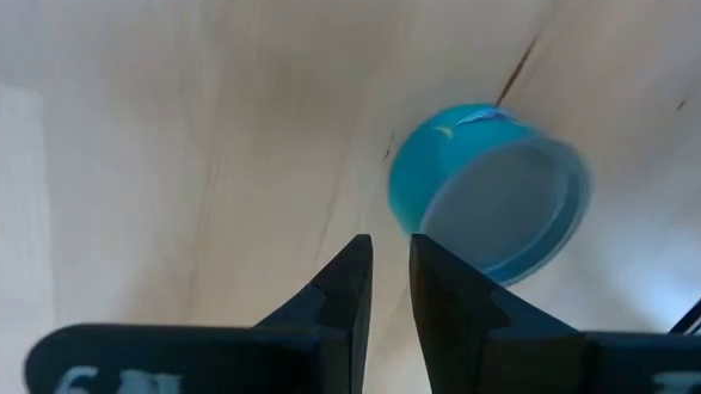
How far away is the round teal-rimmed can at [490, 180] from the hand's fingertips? About 4.6 cm straight-line.
